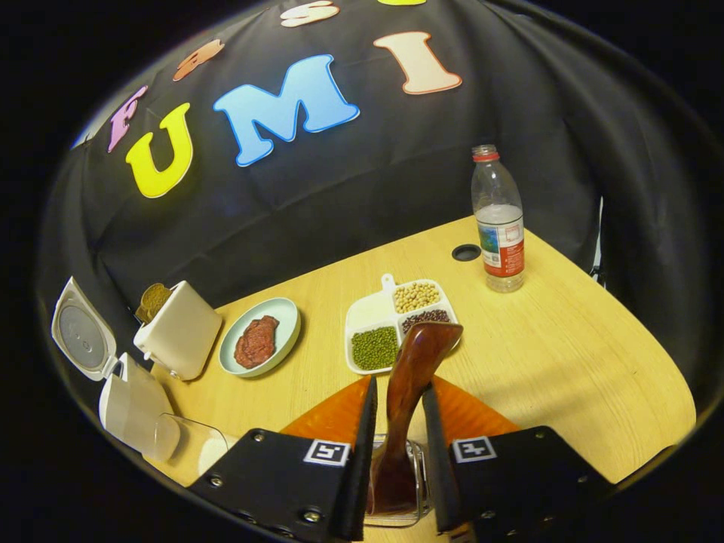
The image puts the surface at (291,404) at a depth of 0.280 metres.
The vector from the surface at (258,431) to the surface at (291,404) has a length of 0.259 metres.
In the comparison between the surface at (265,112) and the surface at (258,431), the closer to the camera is the surface at (258,431).
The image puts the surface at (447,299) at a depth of 0.316 metres.
